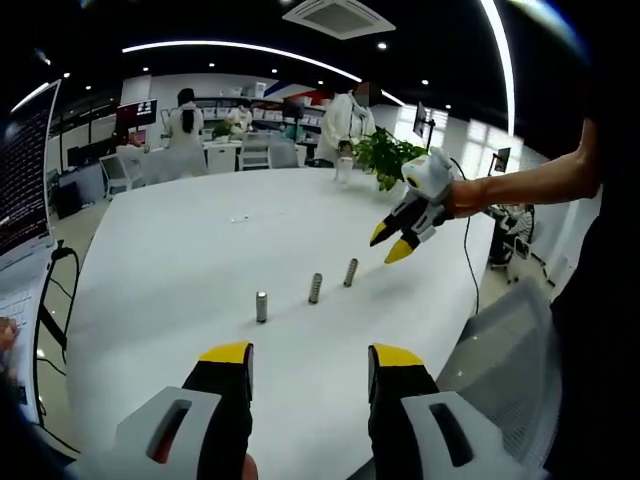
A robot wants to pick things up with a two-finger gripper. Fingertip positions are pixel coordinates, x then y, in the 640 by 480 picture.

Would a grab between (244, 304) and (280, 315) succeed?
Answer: Yes

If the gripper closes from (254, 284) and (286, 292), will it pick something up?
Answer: No

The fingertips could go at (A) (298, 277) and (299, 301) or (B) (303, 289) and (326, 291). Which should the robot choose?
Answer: B

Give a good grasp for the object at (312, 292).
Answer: [[305, 297], [323, 283]]

